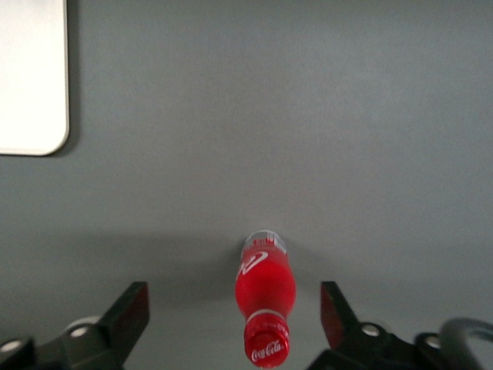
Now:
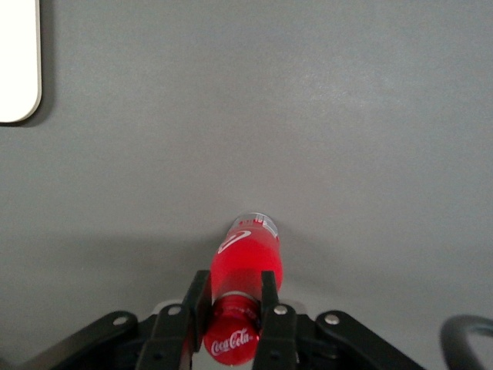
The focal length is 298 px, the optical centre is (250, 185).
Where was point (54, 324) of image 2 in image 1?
hidden
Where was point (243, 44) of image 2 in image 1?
[247, 84]
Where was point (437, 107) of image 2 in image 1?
[420, 138]
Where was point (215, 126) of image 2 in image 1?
[222, 156]
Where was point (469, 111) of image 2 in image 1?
[448, 142]
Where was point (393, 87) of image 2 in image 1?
[380, 121]
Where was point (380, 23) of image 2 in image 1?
[368, 64]
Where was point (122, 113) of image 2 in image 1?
[139, 145]
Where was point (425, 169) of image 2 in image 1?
[410, 193]
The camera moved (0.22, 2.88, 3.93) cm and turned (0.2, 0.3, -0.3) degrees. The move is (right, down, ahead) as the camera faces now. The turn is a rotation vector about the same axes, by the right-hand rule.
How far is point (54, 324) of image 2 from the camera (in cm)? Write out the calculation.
Match in image 1: hidden, so can't triangulate
Depth ≈ 33.0 cm
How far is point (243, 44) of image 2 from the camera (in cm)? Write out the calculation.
Match in image 1: (247, 84)
Lens distortion: small
Corrected for the turn = (247, 84) rotated by (-0.2, -0.3, 0.3) degrees = (246, 85)
Disparity in y = 85 − 44 = 41 px
Pixels from centre = 85 − 185 = -100 px
Depth = (focal length × move down − pixels from centre × move ahead) ÷ disparity = (298 × 2.88 − (-100) × 3.93) ÷ 41 = (858.24 − (-393)) ÷ 41 = 1251.24 ÷ 41 = 30.5 cm
